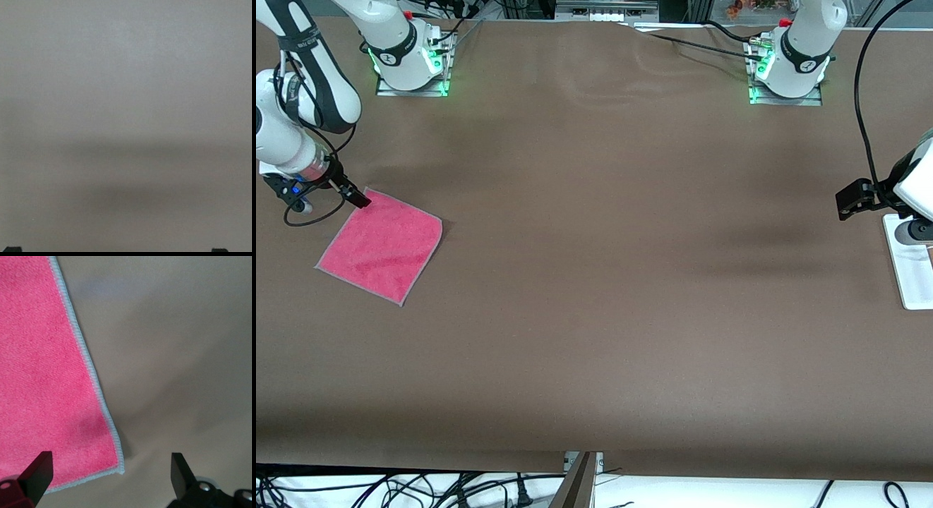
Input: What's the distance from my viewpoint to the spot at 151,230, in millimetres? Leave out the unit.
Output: 548
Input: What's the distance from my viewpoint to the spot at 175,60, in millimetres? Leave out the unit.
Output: 505
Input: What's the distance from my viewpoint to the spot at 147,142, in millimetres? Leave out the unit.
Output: 526
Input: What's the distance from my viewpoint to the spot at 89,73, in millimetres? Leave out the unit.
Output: 517
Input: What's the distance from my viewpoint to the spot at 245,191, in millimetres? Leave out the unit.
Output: 527
